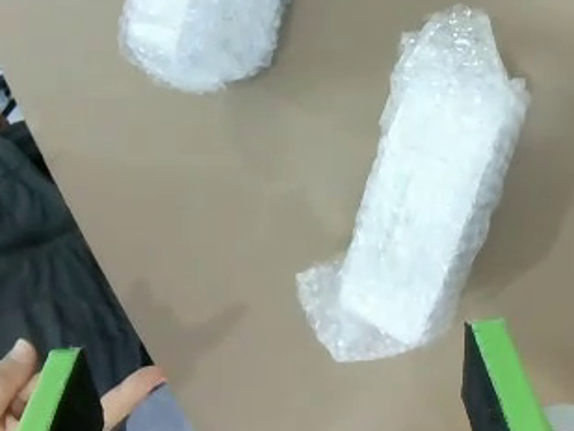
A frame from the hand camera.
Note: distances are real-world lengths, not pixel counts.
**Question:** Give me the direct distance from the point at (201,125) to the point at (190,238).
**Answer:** 3.3 in

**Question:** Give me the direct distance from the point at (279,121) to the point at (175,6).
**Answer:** 4.4 in

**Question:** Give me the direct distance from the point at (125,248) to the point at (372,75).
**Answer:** 9.4 in

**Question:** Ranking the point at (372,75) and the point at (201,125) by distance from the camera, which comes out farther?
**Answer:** the point at (201,125)

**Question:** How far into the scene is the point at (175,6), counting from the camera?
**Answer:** 13.3 in

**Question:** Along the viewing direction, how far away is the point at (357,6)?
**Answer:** 15.0 in

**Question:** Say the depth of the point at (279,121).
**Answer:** 16.6 in

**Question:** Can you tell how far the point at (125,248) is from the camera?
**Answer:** 20.0 in

